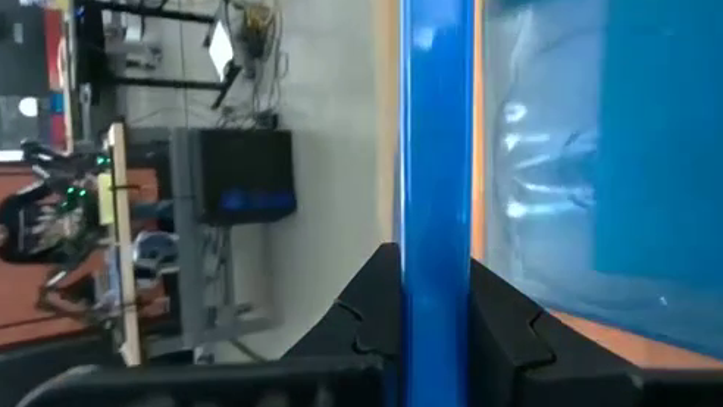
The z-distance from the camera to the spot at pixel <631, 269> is 22 centimeters.
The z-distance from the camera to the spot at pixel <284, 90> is 270 centimeters.
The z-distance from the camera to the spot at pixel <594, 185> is 23 centimeters.
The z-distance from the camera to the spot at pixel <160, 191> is 258 centimeters.
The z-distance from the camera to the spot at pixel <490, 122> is 29 centimeters.
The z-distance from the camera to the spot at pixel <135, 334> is 242 centimeters.
